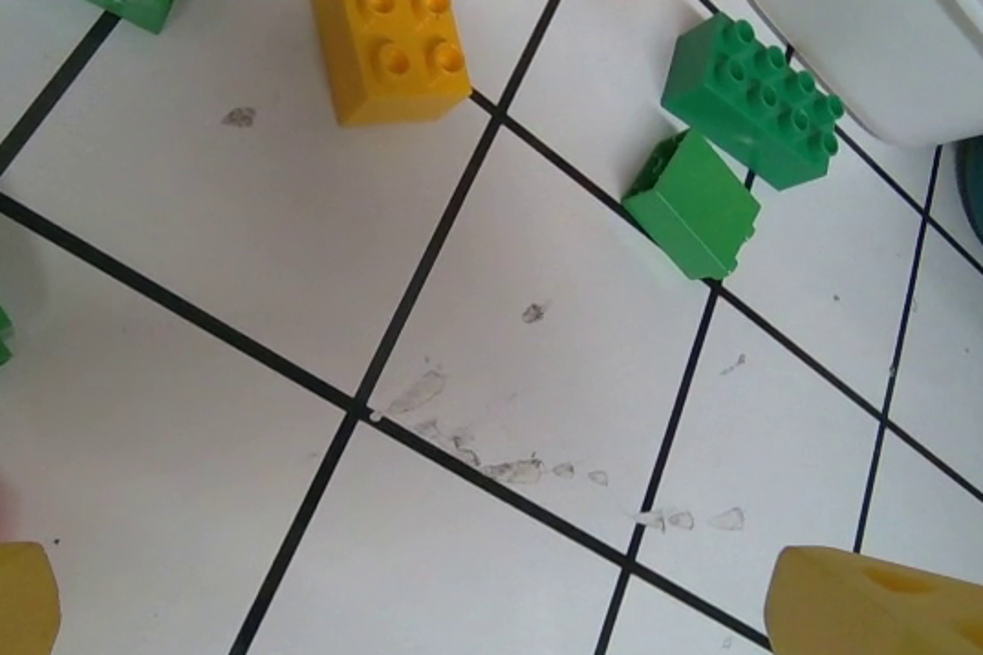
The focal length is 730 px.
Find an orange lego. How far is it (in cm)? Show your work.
Pixel: (381, 6)
Opposite edges: (321, 33), (452, 4)
Size in the image = sqrt((452 - 321)^2 + (33 - 4)^2) = 134 px
True size ≈ 3.5 cm
Depth = focal length * true size / size in the image = 730 * 3.5 / 134 = 19.1 cm
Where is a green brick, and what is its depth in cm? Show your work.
Pixel: (731, 88)
Opposite edges: (677, 44), (831, 156)
Size in the image = sqrt((831 - 677)^2 + (156 - 44)^2) = 190 px
True size ≈ 6.6 cm
Depth = focal length * true size / size in the image = 730 * 6.6 / 190 = 25.4 cm
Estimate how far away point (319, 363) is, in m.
0.183
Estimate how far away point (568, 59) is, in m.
0.235
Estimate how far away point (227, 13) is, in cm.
18.6
